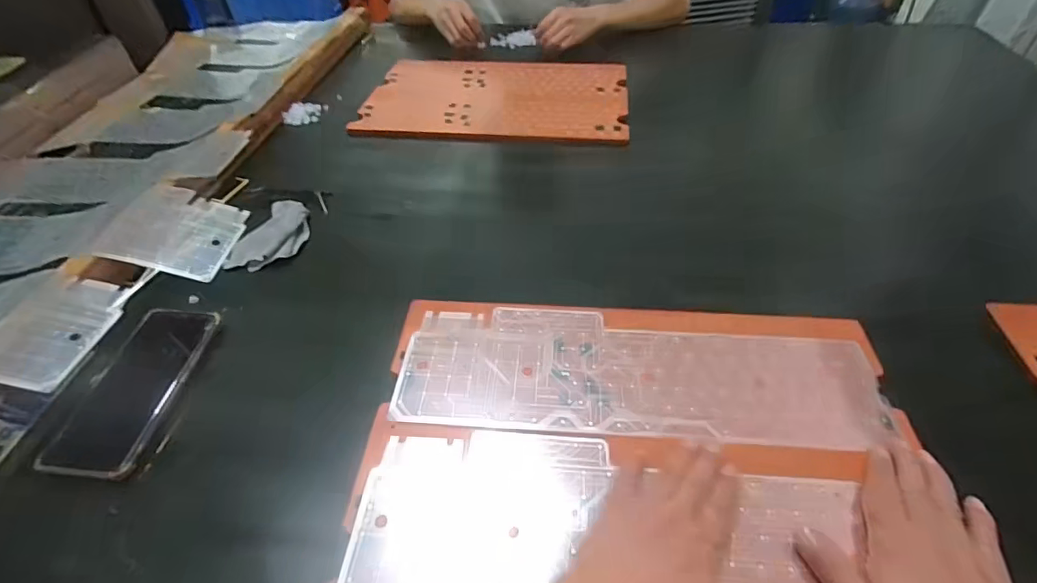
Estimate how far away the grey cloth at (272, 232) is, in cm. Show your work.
Opposite edges: (291, 199), (228, 270)
Physical size parallel to the image plane ≈ 11.4 cm
Size in the image = √((291 − 228)² + (270 − 199)²) = 95 px
Focal length ≈ 510 px
Depth = focal length × physical size / size in the image = 510 × 11.4 / 95 = 61.2 cm
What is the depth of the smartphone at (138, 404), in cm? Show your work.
Opposite edges: (203, 311), (76, 476)
Physical size parallel to the image plane ≈ 18.8 cm
Size in the image = √((203 − 76)² + (476 − 311)²) = 208 px
Depth = focal length × physical size / size in the image = 510 × 18.8 / 208 = 46.1 cm
